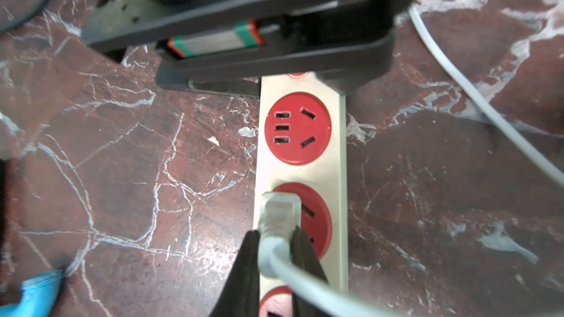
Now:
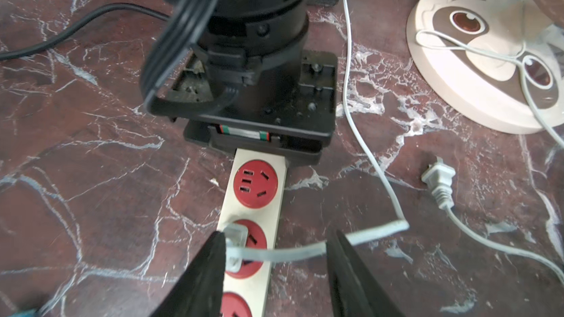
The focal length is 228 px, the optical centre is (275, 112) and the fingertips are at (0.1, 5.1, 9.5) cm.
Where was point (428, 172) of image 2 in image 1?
out of view
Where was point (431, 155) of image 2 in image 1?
out of view
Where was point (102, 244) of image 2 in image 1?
[108, 211]
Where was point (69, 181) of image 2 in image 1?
[74, 147]
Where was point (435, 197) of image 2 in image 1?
out of view
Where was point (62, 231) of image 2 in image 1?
[75, 197]
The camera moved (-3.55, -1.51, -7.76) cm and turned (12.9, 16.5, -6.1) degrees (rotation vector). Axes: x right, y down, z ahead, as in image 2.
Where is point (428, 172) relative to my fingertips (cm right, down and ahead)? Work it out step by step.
Same point in image 1: out of view, so can't triangulate
Estimated depth ≈ 22.7 cm
Right of the camera ≈ 15.2 cm
Down from the camera ≈ 5.6 cm
Offset = (right, down, depth) - fingertips = (15.2, 5.6, 22.7) - (0.1, 5.1, 9.5) = (15.1, 0.5, 13.2) cm
Between the fingers? no
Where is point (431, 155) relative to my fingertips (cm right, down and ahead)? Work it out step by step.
Same point in image 1: out of view, so can't triangulate
Estimated depth ≈ 24.9 cm
Right of the camera ≈ 17.1 cm
Down from the camera ≈ 4.4 cm
Offset = (right, down, depth) - fingertips = (17.1, 4.4, 24.9) - (0.1, 5.1, 9.5) = (17.0, -0.7, 15.4) cm
Between the fingers? no
